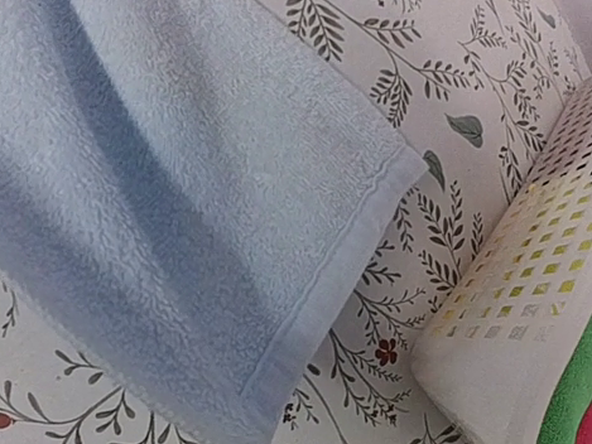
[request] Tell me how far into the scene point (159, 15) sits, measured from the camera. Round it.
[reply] approx. 16 cm
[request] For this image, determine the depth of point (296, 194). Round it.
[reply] approx. 18 cm
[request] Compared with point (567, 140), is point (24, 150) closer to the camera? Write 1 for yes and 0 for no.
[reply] 1
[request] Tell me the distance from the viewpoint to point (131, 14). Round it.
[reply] approx. 15 cm
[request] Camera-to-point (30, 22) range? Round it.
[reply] approx. 14 cm
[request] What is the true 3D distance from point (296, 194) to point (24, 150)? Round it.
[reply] approx. 11 cm
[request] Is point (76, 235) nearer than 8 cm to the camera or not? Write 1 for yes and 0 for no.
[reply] 0
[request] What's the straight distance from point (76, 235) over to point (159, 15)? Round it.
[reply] approx. 10 cm
